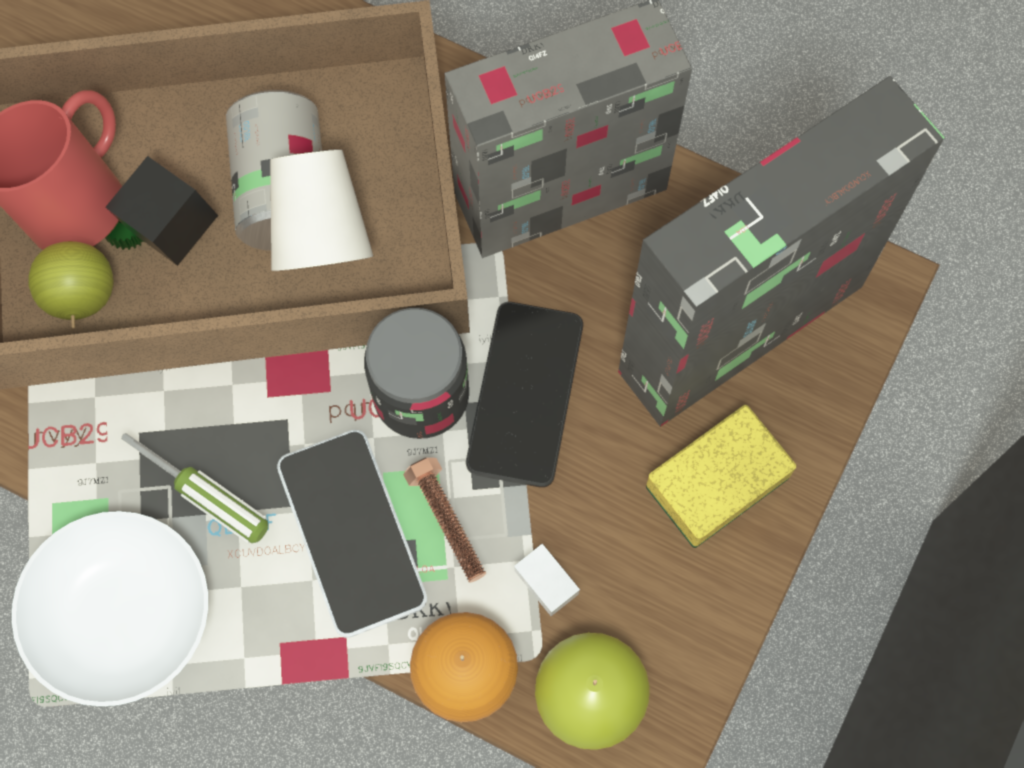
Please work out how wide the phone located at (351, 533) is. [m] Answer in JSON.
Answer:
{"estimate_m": 0.07}
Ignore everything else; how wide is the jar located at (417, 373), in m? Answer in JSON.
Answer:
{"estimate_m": 0.08}
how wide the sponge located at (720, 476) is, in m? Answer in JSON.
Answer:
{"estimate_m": 0.06}
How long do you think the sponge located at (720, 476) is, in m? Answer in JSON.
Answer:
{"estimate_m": 0.10}
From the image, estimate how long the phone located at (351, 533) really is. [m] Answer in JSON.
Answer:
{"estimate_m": 0.15}
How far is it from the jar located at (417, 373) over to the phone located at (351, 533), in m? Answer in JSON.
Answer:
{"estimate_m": 0.15}
